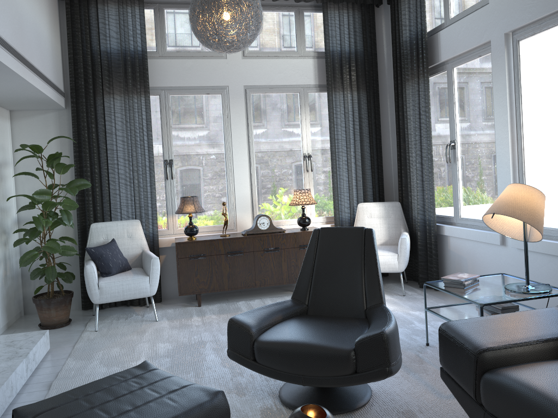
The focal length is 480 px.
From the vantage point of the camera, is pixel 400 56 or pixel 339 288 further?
pixel 400 56

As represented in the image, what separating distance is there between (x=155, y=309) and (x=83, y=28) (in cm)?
265

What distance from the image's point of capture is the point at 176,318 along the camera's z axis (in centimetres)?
405

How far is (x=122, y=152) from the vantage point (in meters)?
4.51

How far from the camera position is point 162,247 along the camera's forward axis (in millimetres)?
4673

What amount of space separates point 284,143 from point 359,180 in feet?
2.88

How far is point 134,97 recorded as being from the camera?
4.57 meters

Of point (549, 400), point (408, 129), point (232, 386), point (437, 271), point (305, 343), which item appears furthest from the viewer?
point (408, 129)

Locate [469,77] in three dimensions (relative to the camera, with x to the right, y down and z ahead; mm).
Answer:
(1595, -945, 4044)

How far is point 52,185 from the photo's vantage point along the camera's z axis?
160 inches

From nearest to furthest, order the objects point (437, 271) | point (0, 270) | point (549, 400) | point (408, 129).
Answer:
point (549, 400) < point (0, 270) < point (437, 271) < point (408, 129)

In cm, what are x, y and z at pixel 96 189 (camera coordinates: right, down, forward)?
(-169, 0, 446)

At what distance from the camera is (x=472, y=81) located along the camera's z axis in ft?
13.1

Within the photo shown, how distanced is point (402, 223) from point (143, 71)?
9.60 ft

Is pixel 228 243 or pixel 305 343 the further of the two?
pixel 228 243

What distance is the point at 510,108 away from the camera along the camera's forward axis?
354cm

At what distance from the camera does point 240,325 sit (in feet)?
7.77

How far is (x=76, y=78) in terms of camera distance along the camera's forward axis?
4.46 meters

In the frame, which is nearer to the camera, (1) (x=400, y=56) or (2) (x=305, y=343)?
(2) (x=305, y=343)

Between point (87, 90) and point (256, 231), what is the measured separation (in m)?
2.04

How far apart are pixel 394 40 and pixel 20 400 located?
4.38 meters

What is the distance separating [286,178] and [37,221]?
2.36 m

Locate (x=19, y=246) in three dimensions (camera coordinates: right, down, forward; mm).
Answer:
(-2392, 523, 4458)
